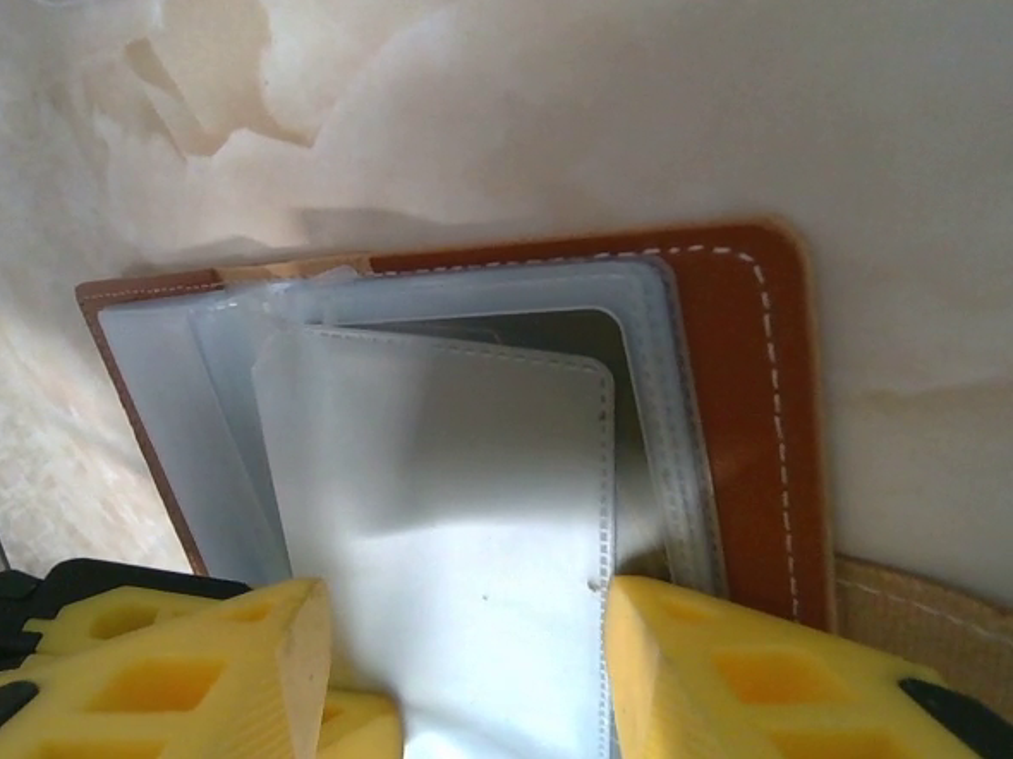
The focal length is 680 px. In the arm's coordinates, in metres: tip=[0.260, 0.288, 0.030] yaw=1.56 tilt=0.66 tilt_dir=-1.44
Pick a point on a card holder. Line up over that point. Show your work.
Card holder: pixel (739, 400)
Going straight down, the gripper lands at: (501, 573)
Gap right in the picture ≈ 0.025 m
Gap up in the picture ≈ 0.036 m
Picture right, in the arm's axes = (cos(yaw), sin(yaw)) = (cos(1.56), sin(1.56)) = (0.011, 1.000)
Picture up, in the arm's axes = (-sin(yaw), cos(yaw)) = (-1.000, 0.011)
Move = gap right * picture right + gap up * picture up = 0.025 * (0.011, 1.000) + 0.036 * (-1.000, 0.011) = (-0.036, 0.025) m
Target = tip + move = (0.260, 0.288) + (-0.036, 0.025) = (0.224, 0.313) m
Distance to move = sqrt((-0.036)^2 + 0.025^2) = 0.044 m
Lined up to begin with (within 0.02 m)? 0.044 >= 0.02, so no
